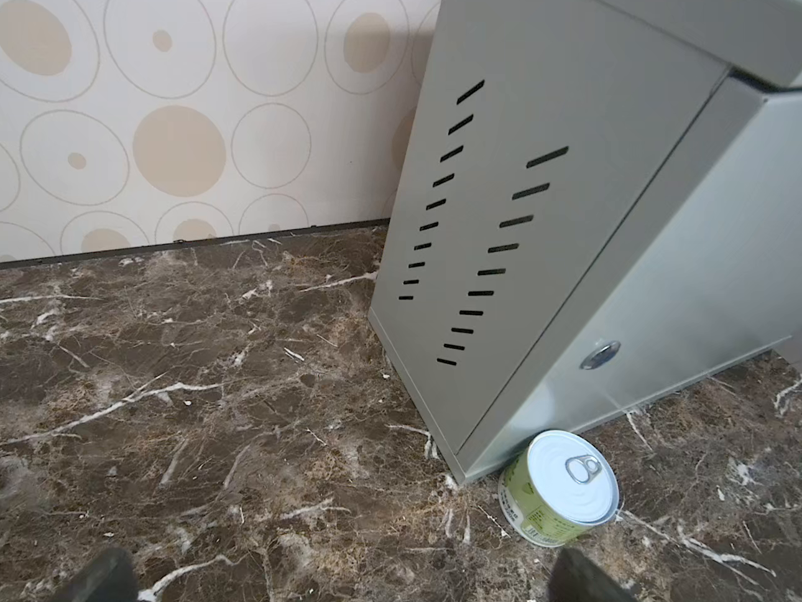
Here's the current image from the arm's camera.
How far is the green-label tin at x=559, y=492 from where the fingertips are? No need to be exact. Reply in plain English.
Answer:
I'd put it at 308 mm.
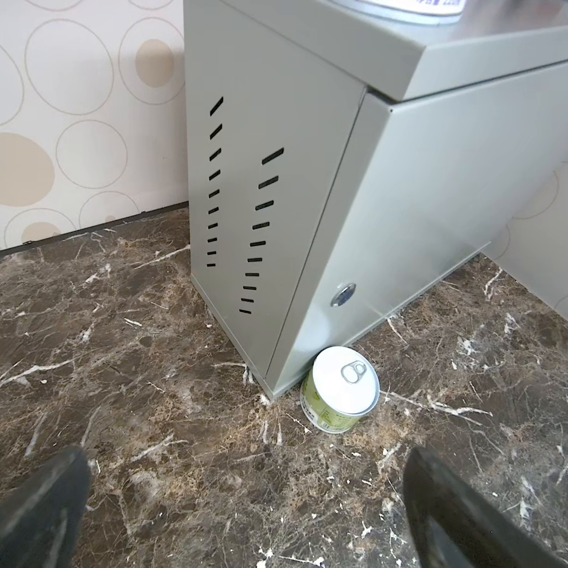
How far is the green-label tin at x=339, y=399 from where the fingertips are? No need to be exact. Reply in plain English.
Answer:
I'd put it at 275 mm.
